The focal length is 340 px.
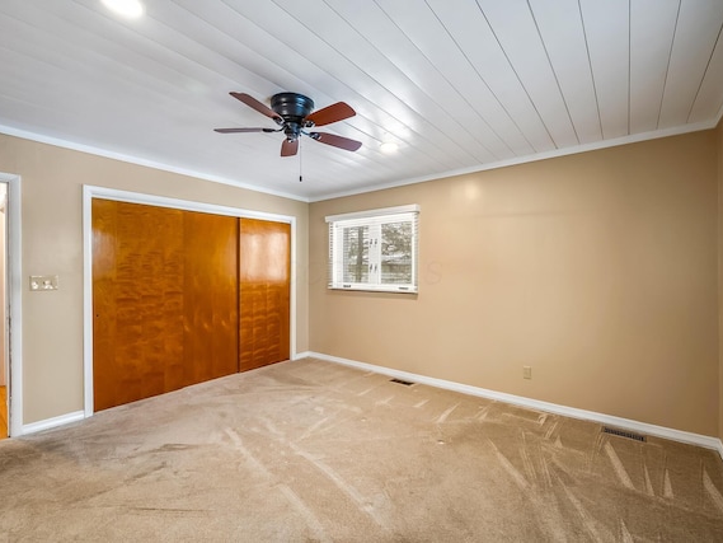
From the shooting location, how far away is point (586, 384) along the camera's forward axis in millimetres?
3118

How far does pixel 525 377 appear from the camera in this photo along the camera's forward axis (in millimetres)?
3434

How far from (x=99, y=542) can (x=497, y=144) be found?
378 cm

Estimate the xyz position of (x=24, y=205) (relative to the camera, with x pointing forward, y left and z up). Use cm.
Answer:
(281, 276, 54)

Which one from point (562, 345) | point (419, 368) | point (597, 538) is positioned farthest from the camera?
point (419, 368)

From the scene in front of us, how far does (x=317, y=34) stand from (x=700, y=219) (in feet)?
10.1

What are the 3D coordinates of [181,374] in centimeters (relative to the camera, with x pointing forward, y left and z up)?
(389, 205, -117)

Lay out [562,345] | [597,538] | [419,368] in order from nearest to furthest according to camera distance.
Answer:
[597,538]
[562,345]
[419,368]

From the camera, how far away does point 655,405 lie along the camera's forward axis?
9.27 ft

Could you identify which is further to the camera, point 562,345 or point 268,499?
point 562,345

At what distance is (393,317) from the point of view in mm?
4450

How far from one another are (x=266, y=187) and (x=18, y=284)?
2.71 metres

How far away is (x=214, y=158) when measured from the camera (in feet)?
11.5

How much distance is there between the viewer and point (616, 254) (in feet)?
9.77

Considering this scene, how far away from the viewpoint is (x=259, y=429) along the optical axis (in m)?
2.91

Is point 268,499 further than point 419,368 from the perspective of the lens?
No

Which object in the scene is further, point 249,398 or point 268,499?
point 249,398

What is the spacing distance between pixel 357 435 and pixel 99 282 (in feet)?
9.17

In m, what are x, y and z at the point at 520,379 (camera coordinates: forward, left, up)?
(3.47, -1.60, -1.09)

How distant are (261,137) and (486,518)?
308cm

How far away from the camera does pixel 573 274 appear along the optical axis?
3181 mm

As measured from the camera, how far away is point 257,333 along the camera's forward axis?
4707 millimetres

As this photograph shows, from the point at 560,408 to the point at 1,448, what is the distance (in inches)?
182
